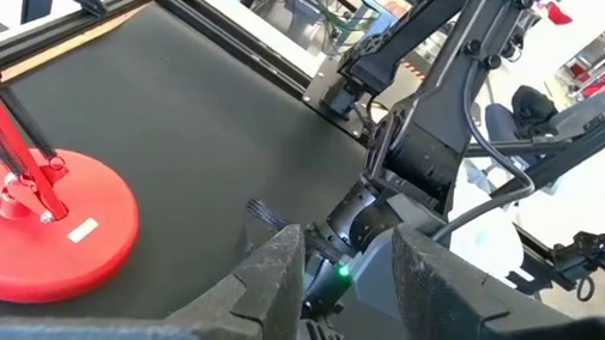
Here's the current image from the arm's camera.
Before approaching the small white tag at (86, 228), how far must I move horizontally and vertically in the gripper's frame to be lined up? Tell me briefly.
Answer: Move 218 mm left and 106 mm down.
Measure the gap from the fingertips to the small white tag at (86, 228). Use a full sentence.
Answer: The small white tag at (86, 228) sits 323 mm from the gripper's fingertips.
